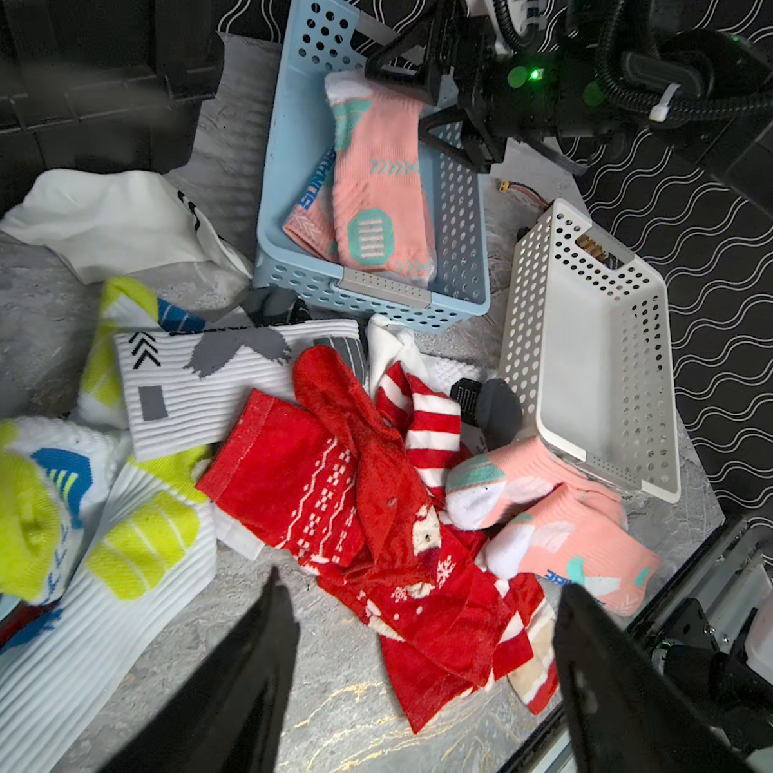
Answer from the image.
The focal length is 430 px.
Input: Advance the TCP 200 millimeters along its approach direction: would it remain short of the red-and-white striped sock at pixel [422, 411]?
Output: yes
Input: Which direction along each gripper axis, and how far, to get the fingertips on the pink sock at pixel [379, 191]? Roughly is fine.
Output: 46 millimeters to the left, 41 millimeters up, 374 millimeters forward
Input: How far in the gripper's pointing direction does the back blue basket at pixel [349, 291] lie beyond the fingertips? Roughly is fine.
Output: 296 millimeters
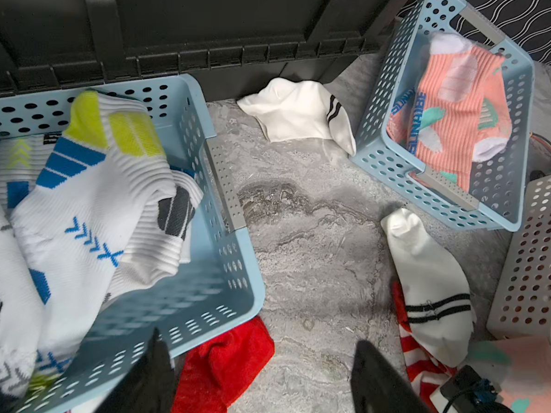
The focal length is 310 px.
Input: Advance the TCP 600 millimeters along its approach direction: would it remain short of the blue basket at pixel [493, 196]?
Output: no
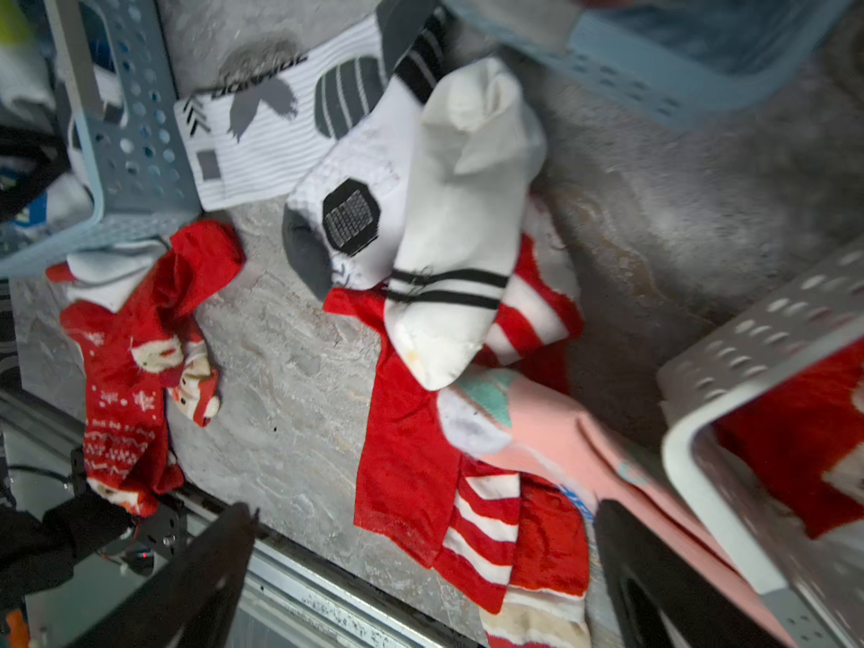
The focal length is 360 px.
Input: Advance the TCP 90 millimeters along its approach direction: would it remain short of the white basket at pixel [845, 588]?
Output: no
